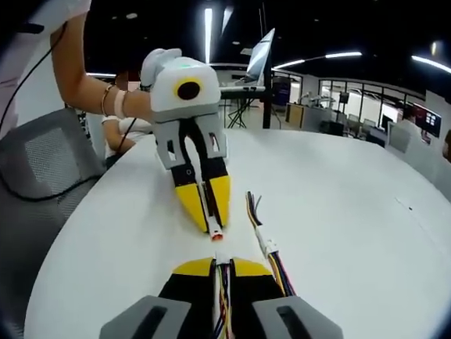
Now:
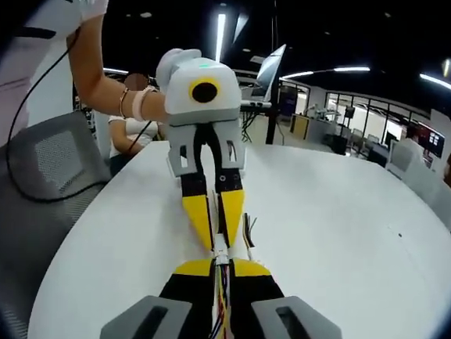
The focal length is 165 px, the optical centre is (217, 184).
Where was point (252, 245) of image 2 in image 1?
[259, 223]
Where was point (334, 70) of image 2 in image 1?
[326, 56]
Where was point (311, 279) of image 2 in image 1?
[327, 257]
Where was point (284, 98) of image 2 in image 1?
[277, 88]
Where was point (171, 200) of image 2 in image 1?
[166, 186]
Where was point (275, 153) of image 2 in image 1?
[273, 136]
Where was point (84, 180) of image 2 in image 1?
[77, 176]
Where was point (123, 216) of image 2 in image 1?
[116, 206]
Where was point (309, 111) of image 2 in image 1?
[304, 99]
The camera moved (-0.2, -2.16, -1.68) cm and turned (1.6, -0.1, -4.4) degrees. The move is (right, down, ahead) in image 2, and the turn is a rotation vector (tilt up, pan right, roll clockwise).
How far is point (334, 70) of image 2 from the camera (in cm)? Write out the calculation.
In image 1: (326, 56)
Lens distortion: too large to triangulate
Estimated depth ≈ 303.4 cm
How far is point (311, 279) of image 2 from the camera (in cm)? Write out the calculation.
In image 1: (327, 257)
Lens distortion: too large to triangulate
Estimated depth ≈ 13.5 cm
